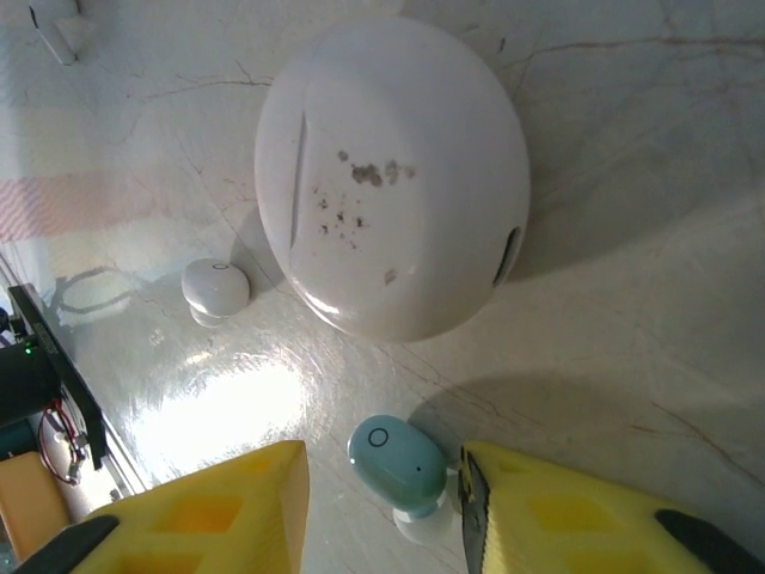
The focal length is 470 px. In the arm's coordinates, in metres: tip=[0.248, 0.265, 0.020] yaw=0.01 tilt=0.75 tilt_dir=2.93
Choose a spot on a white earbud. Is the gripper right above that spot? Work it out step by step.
White earbud: pixel (54, 42)
Where the gripper would land: (384, 465)
Error right in the picture ≈ -0.164 m
Error up in the picture ≈ 0.099 m
Picture right, in the arm's axes = (cos(yaw), sin(yaw)) = (cos(0.01), sin(0.01)) = (1.000, 0.010)
Picture up, in the arm's axes = (-sin(yaw), cos(yaw)) = (-0.010, 1.000)
Move = error right · picture right + error up · picture up = -0.164 · (1.000, 0.010) + 0.099 · (-0.010, 1.000) = (-0.165, 0.097) m
Target = tip + move = (0.248, 0.265) + (-0.165, 0.097) = (0.083, 0.362) m
Length of the move = √((-0.165)² + 0.097²) = 0.191 m
Lined up (within 0.02 m)? 0.191 ≥ 0.02, so no
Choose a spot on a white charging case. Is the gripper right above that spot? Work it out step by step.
White charging case: pixel (391, 160)
Where the gripper would land: (384, 465)
Error right in the picture ≈ 0.012 m
Error up in the picture ≈ 0.059 m
Picture right, in the arm's axes = (cos(yaw), sin(yaw)) = (cos(0.01), sin(0.01)) = (1.000, 0.010)
Picture up, in the arm's axes = (-sin(yaw), cos(yaw)) = (-0.010, 1.000)
Move = error right · picture right + error up · picture up = 0.012 · (1.000, 0.010) + 0.059 · (-0.010, 1.000) = (0.011, 0.059) m
Target = tip + move = (0.248, 0.265) + (0.011, 0.059) = (0.259, 0.324) m
Length of the move = √(0.011² + 0.059²) = 0.060 m
Lined up (within 0.02 m)? 0.060 ≥ 0.02, so no
